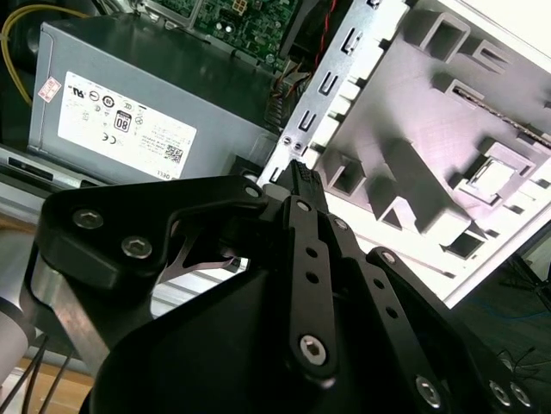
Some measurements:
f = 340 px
Operator: the depth at pixel <74, 251>?
Robot: 7.0 cm.
Operator: At what distance from the camera does pixel <402, 172> appear?
Robot: Roughly 33.0 cm.
Operator: From the camera, how far is pixel <424, 136>?
Robot: It's 35.6 cm away.
Operator: Checking: how far is pixel <201, 85> from my camera right now?
Robot: Somewhere near 20.9 cm.
Operator: Checking: how far is pixel <319, 370> from pixel <74, 251>?
Robot: That's roughly 5.4 cm.
Operator: Work out how far pixel <201, 85> is from pixel <424, 136>.
Robot: My estimate is 24.9 cm.
Operator: Less than 20 cm between the lens and pixel <31, 34>?
Robot: No.
